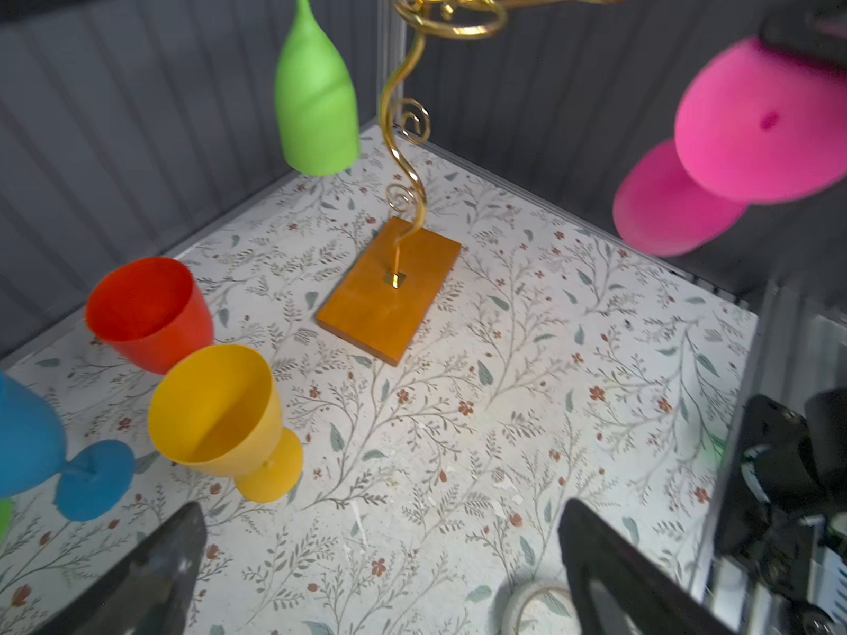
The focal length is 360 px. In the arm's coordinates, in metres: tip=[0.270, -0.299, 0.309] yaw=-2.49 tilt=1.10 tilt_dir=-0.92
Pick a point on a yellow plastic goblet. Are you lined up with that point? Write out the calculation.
Yellow plastic goblet: at (216, 428)
Where the gripper would land if lowered vertically: (379, 576)
Offset right in the image ≈ -0.140 m
Offset up in the image ≈ 0.098 m
Image right, in the arm's axes = (cos(yaw), sin(yaw)) = (cos(-2.49), sin(-2.49)) = (-0.795, -0.606)
Image up, in the arm's axes = (-sin(yaw), cos(yaw)) = (0.606, -0.795)
Move = offset right × image right + offset up × image up = -0.140 × (-0.795, -0.606) + 0.098 × (0.606, -0.795) = (0.171, 0.007) m
Goal = tip + move = (0.270, -0.299) + (0.171, 0.007) = (0.441, -0.292) m
Length of the move = √(0.171² + 0.007²) = 0.171 m
Lined up (within 0.02 m)? 0.171 ≥ 0.02, so no
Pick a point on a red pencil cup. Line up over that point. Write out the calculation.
Red pencil cup: at (149, 316)
Where the gripper would land if lowered vertically: (379, 576)
Offset right in the image ≈ -0.221 m
Offset up in the image ≈ 0.194 m
Image right, in the arm's axes = (cos(yaw), sin(yaw)) = (cos(-2.49), sin(-2.49)) = (-0.795, -0.606)
Image up, in the arm's axes = (-sin(yaw), cos(yaw)) = (0.606, -0.795)
Move = offset right × image right + offset up × image up = -0.221 × (-0.795, -0.606) + 0.194 × (0.606, -0.795) = (0.293, -0.020) m
Goal = tip + move = (0.270, -0.299) + (0.293, -0.020) = (0.563, -0.319) m
Length of the move = √(0.293² + (-0.020)²) = 0.294 m
Lined up before the move (within 0.02 m)? 0.294 ≥ 0.02, so no
